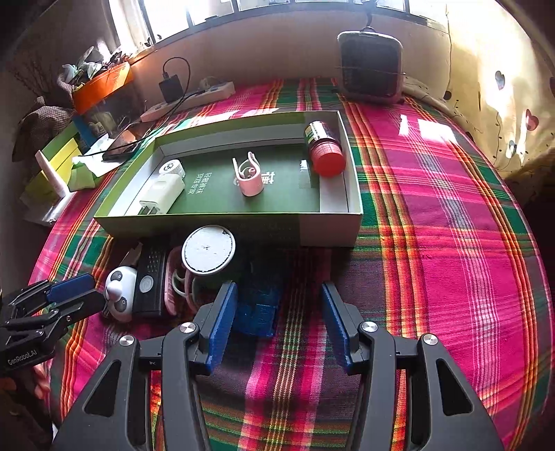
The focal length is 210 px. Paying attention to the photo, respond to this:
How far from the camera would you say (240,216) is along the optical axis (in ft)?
0.419

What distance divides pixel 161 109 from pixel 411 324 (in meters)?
0.603

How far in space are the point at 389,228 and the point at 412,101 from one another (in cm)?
36.6

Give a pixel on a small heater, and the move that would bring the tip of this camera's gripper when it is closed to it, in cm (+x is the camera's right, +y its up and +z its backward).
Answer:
(371, 66), offset (15.4, 30.7, -11.2)

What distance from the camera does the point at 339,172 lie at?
6.99 inches

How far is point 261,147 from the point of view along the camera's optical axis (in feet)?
0.760

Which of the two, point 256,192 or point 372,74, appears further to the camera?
point 372,74

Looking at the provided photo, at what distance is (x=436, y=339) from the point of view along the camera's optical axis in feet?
0.199

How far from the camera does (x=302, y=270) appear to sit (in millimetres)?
139

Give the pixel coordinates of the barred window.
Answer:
(263, 7)

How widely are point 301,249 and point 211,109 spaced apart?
0.371 m

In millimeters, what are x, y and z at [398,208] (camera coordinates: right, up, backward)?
(102, 20, -156)

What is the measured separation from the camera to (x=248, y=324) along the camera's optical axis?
11.9 cm

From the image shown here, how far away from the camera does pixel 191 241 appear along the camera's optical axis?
0.126 metres

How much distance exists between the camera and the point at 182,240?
147 millimetres

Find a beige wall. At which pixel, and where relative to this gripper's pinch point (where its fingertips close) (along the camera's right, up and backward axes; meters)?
[277, 58], offset (0.003, 0.475, -0.277)

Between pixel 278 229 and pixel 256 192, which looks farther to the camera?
pixel 256 192

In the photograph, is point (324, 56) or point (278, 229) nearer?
point (278, 229)

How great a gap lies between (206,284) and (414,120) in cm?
36.1

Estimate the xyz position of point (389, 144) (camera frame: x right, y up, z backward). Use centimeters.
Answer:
(13.5, 10.6, -21.3)
